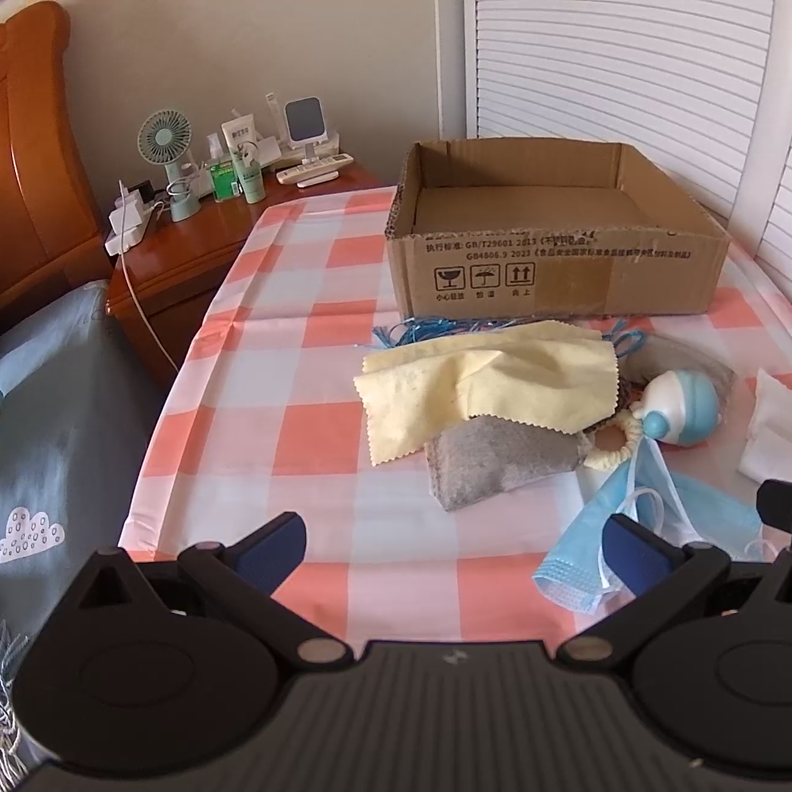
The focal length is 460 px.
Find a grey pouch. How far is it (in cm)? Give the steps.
Pixel: (482, 457)
Edges: (430, 475), (558, 432)
Size in the image = √((558 - 430)² + (475 - 432)²) = 135 px
True size ≈ 7.6 cm
Depth = focal length × true size / size in the image = 460 × 7.6 / 135 = 25.9 cm
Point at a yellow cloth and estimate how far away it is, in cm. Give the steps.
Pixel: (552, 375)
Edges: (365, 407), (617, 368)
Size in the image = √((617 - 365)² + (407 - 368)²) = 255 px
True size ≈ 15.7 cm
Depth = focal length × true size / size in the image = 460 × 15.7 / 255 = 28.3 cm
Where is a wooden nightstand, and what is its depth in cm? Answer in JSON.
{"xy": [177, 268], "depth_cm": 54.7}
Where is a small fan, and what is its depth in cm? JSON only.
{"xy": [167, 130], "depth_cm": 55.1}
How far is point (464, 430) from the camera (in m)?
0.25
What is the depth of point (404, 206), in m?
0.35
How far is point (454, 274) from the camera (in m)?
0.30
